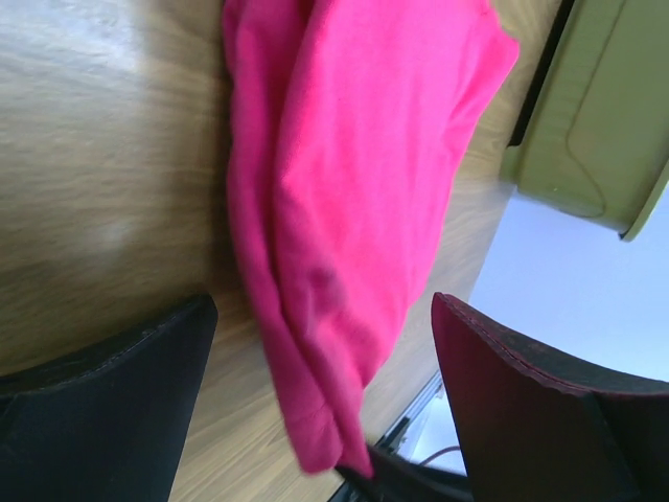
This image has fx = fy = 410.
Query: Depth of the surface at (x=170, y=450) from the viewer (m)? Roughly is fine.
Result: 0.11
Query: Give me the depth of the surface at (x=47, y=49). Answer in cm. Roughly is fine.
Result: 8
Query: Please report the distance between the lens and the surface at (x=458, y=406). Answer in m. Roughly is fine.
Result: 0.11
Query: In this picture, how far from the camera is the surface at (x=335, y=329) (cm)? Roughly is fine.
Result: 16
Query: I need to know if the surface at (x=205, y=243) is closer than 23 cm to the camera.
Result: Yes.
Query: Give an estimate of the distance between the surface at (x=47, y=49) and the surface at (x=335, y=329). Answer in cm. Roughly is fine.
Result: 12
